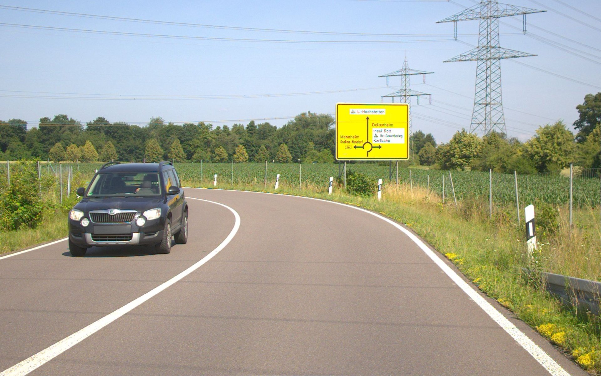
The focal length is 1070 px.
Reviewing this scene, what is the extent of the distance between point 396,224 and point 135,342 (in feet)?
57.9

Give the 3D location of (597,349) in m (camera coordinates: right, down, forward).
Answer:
(2.45, 1.34, 8.79)

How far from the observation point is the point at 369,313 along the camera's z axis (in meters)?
11.1

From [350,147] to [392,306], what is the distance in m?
38.1

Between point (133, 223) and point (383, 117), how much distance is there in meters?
31.4

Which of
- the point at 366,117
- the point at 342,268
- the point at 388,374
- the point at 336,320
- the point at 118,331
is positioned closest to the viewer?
the point at 388,374

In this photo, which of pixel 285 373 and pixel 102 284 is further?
pixel 102 284

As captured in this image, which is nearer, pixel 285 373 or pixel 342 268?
pixel 285 373

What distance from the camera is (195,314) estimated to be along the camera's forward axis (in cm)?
1109

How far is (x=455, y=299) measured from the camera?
40.0ft

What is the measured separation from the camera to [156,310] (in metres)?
11.4

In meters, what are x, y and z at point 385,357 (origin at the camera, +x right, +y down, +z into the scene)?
(0.70, 1.37, 8.56)

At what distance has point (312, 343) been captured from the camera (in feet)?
30.7

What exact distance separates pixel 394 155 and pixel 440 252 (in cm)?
3171

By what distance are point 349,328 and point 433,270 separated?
566 centimetres

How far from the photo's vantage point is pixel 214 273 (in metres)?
15.4

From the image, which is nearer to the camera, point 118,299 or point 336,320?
point 336,320

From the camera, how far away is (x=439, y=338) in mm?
9562

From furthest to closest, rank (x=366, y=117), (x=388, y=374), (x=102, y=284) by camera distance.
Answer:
(x=366, y=117), (x=102, y=284), (x=388, y=374)

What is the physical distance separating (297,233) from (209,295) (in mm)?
11392

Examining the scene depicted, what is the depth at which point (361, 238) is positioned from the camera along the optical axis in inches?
864

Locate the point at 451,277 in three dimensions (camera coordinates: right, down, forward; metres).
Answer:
(2.08, 1.26, 14.54)

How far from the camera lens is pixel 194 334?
32.6 ft
